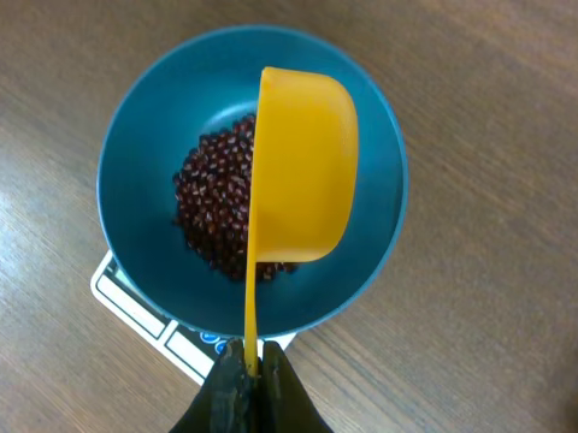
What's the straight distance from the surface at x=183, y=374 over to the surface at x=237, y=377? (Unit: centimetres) 26.7cm
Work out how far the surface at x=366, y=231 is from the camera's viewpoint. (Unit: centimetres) 23.2cm
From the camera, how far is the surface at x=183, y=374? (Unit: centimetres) 30.9cm
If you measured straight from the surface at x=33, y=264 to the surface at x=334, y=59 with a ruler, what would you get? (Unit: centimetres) 29.9cm
